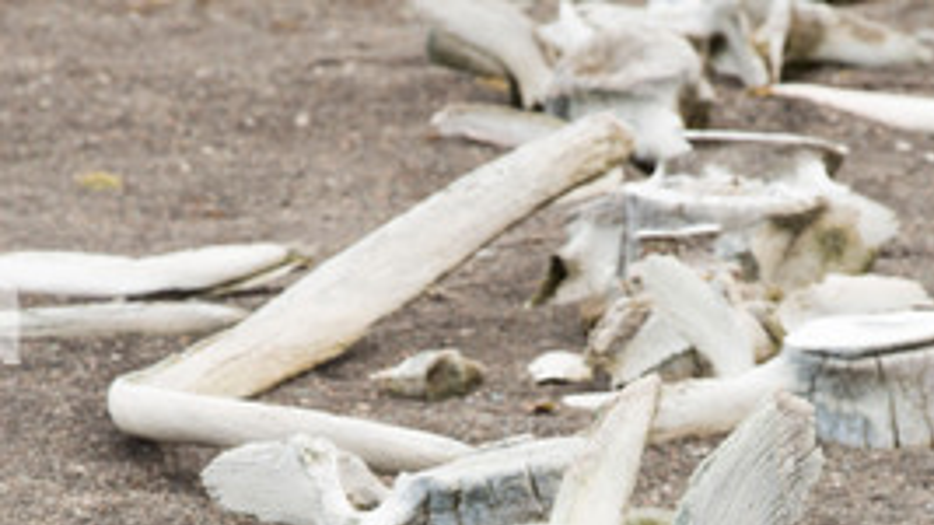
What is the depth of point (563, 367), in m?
13.734
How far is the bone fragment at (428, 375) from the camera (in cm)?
1333.6
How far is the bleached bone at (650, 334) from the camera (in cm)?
1350.0
